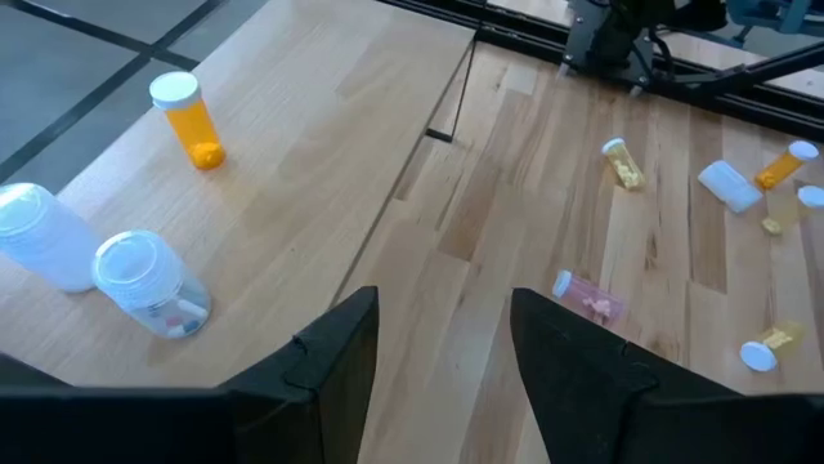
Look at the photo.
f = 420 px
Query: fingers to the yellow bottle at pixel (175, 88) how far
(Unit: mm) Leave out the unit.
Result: 225
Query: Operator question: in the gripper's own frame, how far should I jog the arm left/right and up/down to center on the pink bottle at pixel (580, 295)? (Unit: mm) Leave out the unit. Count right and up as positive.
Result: 155, -144
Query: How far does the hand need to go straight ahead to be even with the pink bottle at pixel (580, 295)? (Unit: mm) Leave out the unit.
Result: 277
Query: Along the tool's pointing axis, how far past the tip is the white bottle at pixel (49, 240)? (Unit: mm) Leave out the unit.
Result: 89
